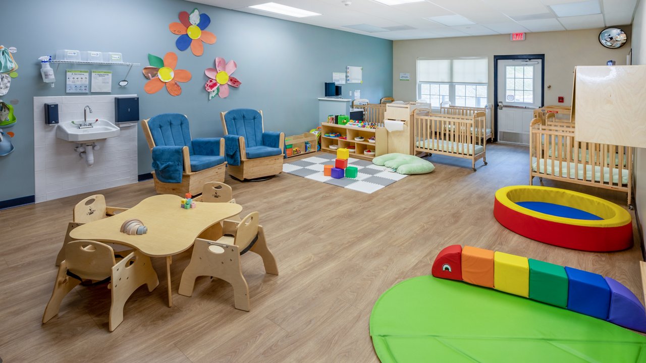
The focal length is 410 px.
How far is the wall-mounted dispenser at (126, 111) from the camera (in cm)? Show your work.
Endpoints: (126, 96), (126, 122)
Physical size ≈ 32.0 cm
Apparent size = 122 - 96 = 26 px
Depth = focal length * physical size / apparent size = 410 * 32.0 / 26 = 504.6 cm
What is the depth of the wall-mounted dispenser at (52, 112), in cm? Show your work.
Endpoints: (51, 103), (51, 124)
Physical size ≈ 23.5 cm
Apparent size = 124 - 103 = 21 px
Depth = focal length * physical size / apparent size = 410 * 23.5 / 21 = 458.8 cm
